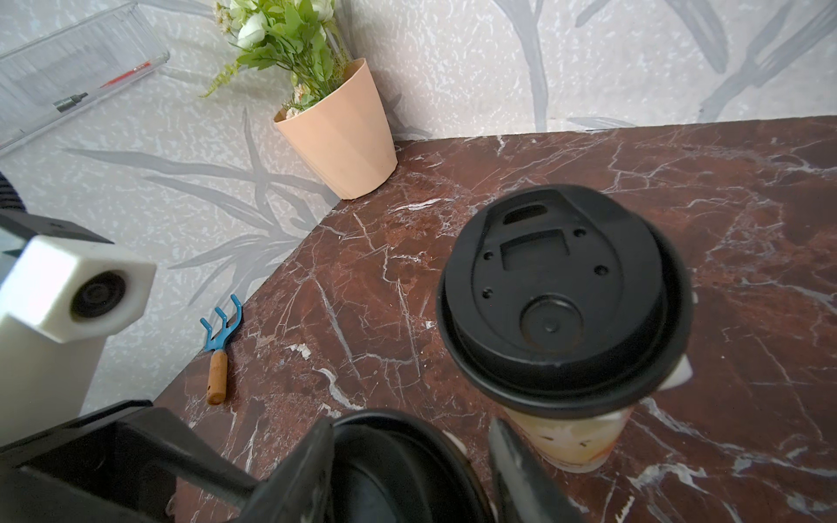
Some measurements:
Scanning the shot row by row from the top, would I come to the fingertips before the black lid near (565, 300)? no
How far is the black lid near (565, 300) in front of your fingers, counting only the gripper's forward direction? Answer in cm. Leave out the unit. 2.1
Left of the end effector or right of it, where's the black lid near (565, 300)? right
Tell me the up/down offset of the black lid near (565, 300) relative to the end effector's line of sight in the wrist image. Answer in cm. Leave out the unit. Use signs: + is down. -3.3
